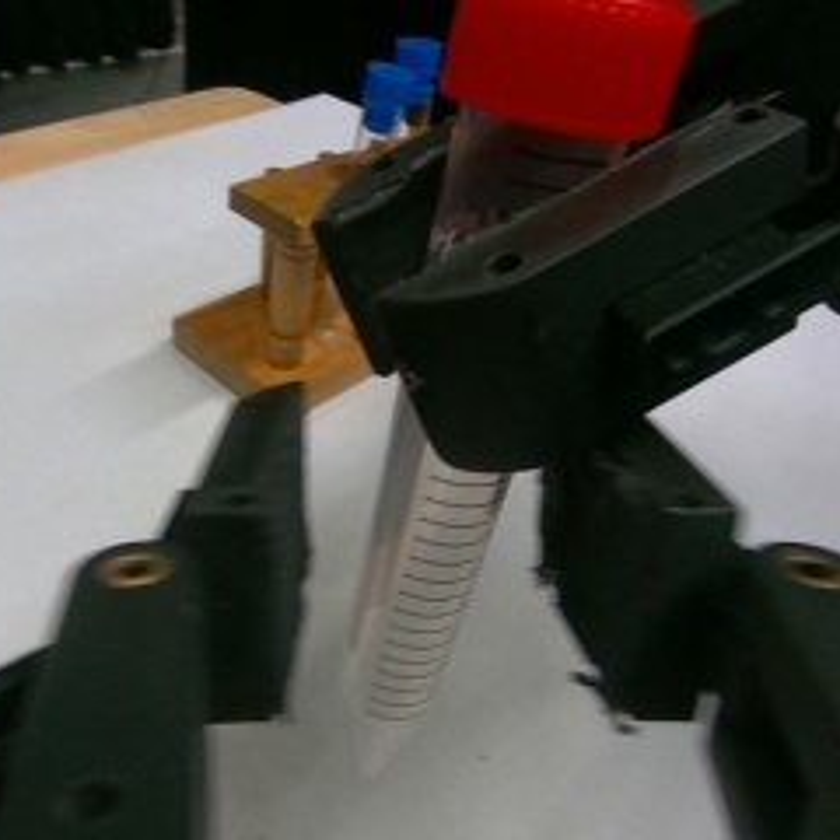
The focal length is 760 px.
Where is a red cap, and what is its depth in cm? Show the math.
Position in the image: (565, 64)
Edges: (446, 70), (680, 70)
Span in the image = 680 - 446 = 234 px
Actual span ≈ 1.9 cm
Depth = focal length · actual span / span in the image = 760 · 1.9 / 234 = 6.2 cm
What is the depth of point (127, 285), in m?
0.35
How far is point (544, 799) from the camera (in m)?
0.20
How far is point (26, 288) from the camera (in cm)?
34.2
